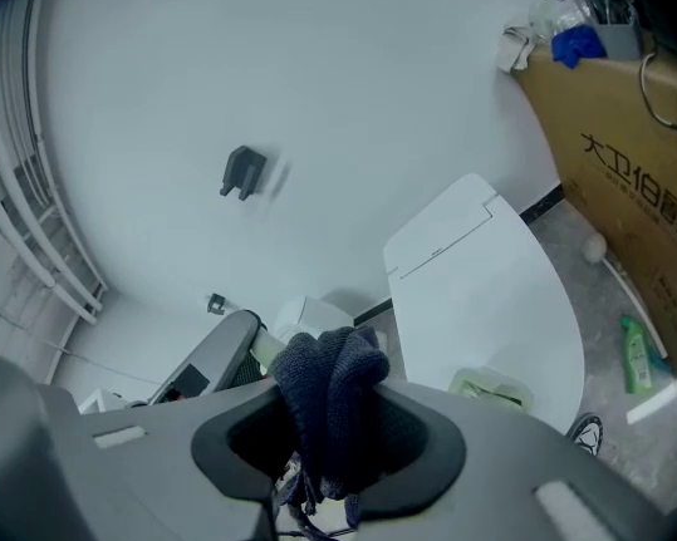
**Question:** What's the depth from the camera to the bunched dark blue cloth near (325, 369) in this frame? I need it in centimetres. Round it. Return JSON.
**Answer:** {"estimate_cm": 8}

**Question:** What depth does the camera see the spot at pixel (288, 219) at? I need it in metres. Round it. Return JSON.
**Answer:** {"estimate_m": 0.79}

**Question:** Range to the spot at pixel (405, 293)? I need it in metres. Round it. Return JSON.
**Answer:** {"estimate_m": 0.55}

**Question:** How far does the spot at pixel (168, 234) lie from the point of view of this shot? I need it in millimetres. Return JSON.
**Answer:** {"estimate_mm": 853}

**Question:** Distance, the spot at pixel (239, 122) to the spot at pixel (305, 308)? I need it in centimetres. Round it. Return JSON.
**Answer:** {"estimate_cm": 81}

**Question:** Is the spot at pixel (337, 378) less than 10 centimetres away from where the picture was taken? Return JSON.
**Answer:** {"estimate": true}

